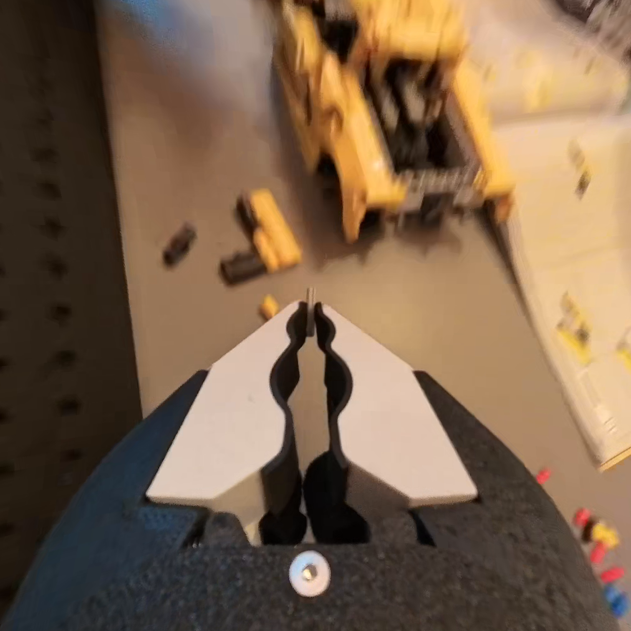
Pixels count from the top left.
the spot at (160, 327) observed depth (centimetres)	18.2
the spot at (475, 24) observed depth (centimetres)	32.5
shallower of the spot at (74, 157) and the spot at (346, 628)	spot at (346, 628)
